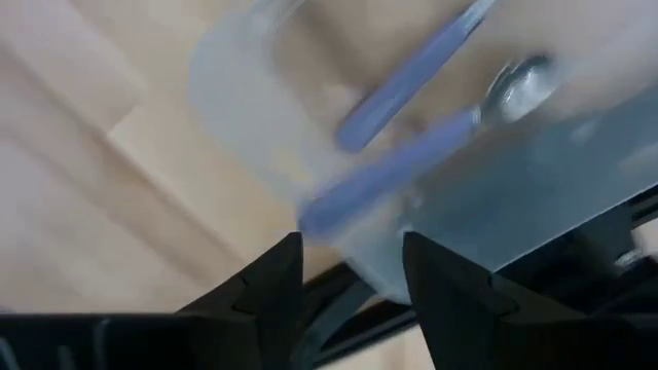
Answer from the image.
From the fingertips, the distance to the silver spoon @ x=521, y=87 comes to 138 millimetres.
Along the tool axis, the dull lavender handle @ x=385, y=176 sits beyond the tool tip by 90 millimetres.
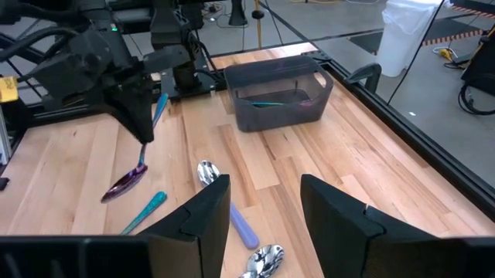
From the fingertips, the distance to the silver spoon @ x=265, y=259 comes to 231 millimetres.
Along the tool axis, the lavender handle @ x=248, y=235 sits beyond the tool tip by 176 millimetres.
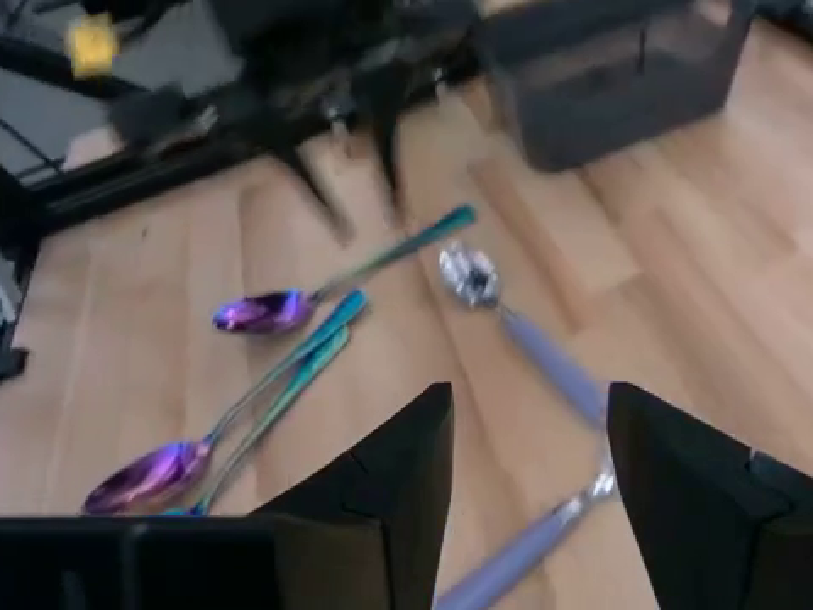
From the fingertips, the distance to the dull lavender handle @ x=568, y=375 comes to 219 millimetres.
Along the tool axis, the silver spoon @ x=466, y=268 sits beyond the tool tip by 262 millimetres.
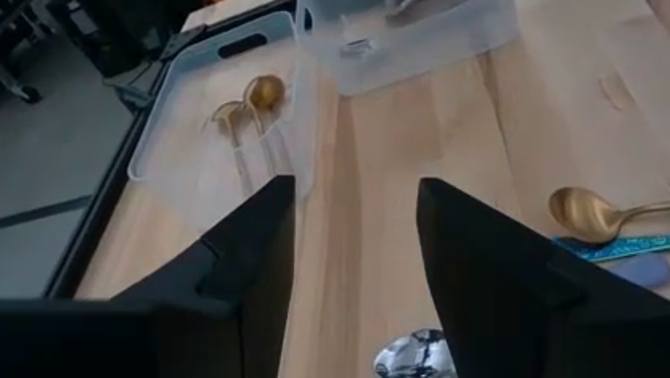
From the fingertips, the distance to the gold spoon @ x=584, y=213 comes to 248 millimetres.
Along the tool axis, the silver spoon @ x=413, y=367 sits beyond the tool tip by 118 millimetres.
